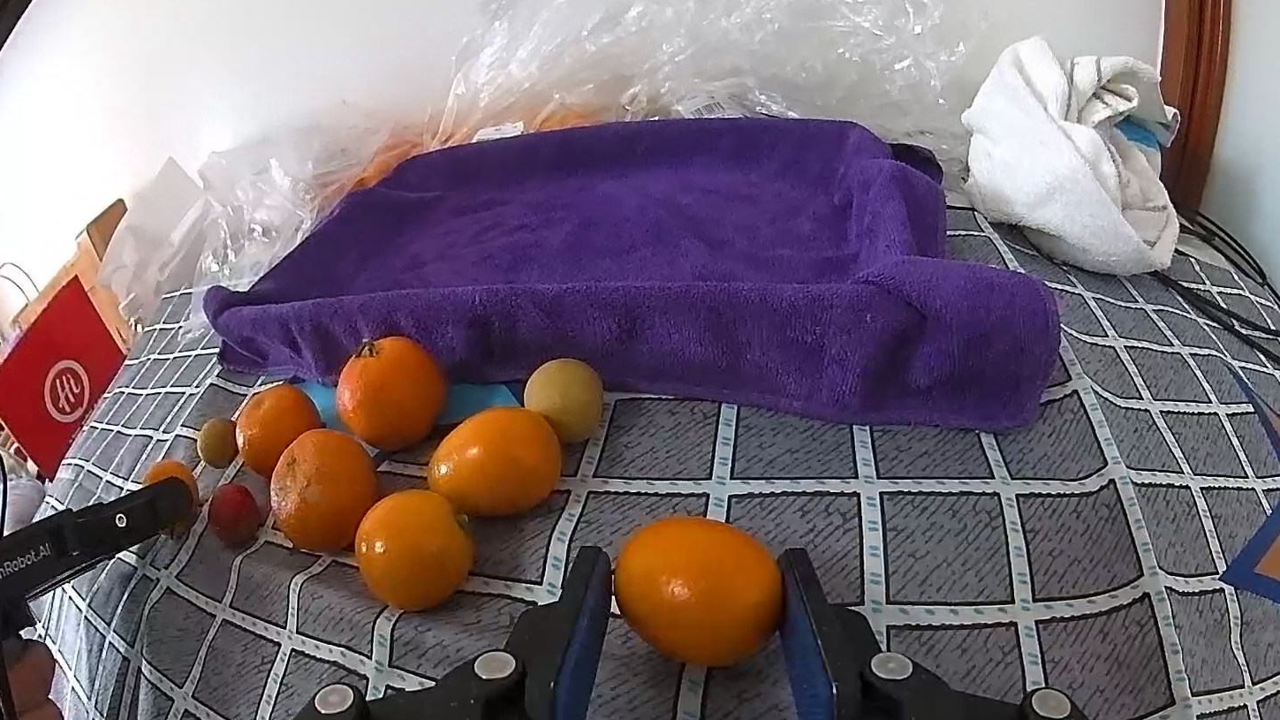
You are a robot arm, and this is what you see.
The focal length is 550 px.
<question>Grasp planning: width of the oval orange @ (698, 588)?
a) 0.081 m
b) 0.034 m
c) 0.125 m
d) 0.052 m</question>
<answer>b</answer>
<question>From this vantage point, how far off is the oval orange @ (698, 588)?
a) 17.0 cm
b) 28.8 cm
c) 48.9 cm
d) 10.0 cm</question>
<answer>d</answer>
